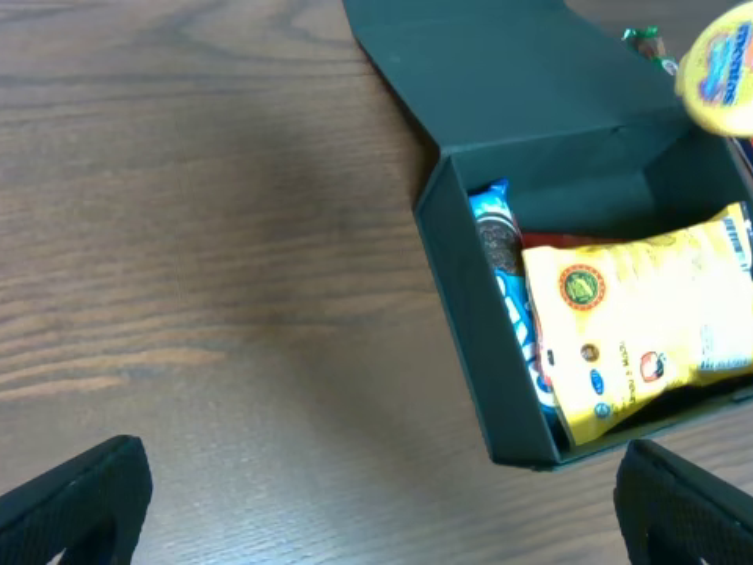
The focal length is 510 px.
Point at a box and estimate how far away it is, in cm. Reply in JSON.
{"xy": [543, 107], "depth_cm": 33.3}
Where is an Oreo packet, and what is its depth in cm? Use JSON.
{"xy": [498, 229], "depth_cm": 32.4}
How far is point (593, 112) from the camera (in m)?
0.333
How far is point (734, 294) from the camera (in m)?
0.309
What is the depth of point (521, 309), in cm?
30.3
